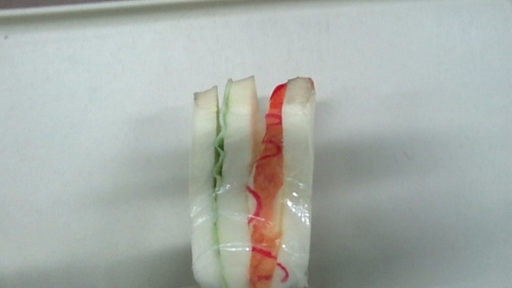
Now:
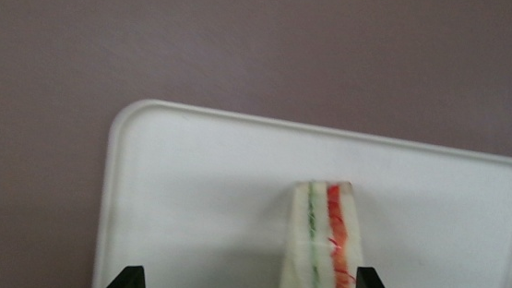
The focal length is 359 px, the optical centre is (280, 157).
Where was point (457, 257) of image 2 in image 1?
[454, 135]
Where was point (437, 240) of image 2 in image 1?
[423, 119]
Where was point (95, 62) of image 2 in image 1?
out of view
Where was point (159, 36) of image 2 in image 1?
out of view
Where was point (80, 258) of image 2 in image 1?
out of view
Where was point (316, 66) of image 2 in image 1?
out of view
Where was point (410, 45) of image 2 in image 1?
out of view
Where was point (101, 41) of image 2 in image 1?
out of view
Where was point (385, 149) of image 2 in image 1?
[316, 8]
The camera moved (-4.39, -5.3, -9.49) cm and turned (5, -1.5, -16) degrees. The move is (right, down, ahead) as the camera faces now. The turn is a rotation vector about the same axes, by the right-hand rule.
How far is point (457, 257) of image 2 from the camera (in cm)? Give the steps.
In image 1: (454, 135)
Lens distortion: small
Corrected for the turn = (454, 135) rotated by (-5, 1.5, 16) degrees = (461, 217)
Shift in y = 217 - 257 = -40 px
Pixels from centre = 217 - 157 = 60 px
Depth = (focal length * move down - pixels from centre * move ahead) / shift = (359 * (-5.3) - 60 * (-9.49)) / (-40) = (-1902.7 - (-569.4)) / (-40) = -1333.3 / (-40) = 33.3 cm
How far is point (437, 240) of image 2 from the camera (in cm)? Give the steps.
In image 1: (423, 119)
Lens distortion: small
Corrected for the turn = (423, 119) rotated by (-5, 1.5, 16) degrees = (434, 192)
Shift in y = 192 - 240 = -48 px
Pixels from centre = 192 - 157 = 35 px
Depth = (focal length * move down - pixels from centre * move ahead) / shift = (359 * (-5.3) - 35 * (-9.49)) / (-48) = (-1902.7 - (-332.15)) / (-48) = -1570.55 / (-48) = 32.7 cm
